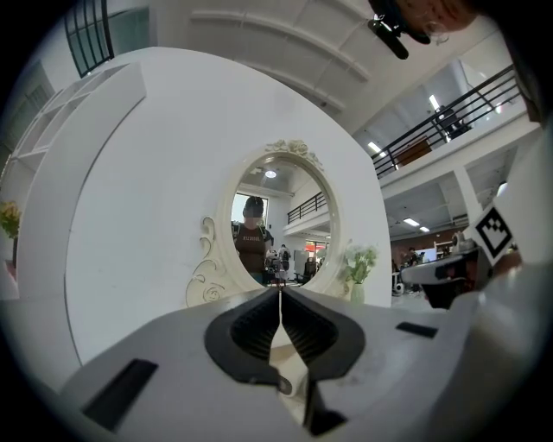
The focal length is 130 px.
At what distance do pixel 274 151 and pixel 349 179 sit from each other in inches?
19.87

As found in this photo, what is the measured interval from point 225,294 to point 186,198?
0.322m

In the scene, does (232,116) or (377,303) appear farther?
(377,303)

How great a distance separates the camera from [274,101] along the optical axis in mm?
675

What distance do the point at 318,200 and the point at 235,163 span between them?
1.313ft

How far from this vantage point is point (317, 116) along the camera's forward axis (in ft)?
2.744

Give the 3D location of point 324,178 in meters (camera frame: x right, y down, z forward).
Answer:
(0.223, -0.204, 0.580)

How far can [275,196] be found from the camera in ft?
1.713

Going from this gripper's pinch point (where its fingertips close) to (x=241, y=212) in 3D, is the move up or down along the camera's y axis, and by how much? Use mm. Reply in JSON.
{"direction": "up", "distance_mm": 82}

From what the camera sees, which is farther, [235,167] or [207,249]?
[235,167]

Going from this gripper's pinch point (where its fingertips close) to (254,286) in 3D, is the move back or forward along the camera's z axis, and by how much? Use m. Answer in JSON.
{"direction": "forward", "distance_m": 0.251}

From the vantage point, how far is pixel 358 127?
3.230 meters

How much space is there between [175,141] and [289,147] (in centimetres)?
48.3

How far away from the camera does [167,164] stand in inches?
14.33

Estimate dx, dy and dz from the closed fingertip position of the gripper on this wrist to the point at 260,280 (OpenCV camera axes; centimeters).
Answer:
(-6.3, 14.2, 28.9)

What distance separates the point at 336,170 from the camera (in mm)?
684

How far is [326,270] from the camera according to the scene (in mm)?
494

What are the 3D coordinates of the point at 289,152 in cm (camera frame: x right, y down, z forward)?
(5.5, -30.6, 53.6)

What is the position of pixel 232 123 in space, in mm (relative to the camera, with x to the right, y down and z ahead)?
(-209, -460, 506)

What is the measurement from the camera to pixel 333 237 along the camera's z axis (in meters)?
0.552

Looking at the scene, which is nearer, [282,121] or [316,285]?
[316,285]

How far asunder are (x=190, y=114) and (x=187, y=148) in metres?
0.239

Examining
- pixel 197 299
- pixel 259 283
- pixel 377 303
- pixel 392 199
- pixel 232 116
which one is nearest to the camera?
pixel 197 299

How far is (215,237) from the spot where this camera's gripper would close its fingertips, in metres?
0.312

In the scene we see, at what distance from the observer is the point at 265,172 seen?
518 mm

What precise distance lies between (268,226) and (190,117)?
62.3 cm

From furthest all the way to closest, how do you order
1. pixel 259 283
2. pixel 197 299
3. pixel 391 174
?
pixel 391 174 > pixel 259 283 > pixel 197 299
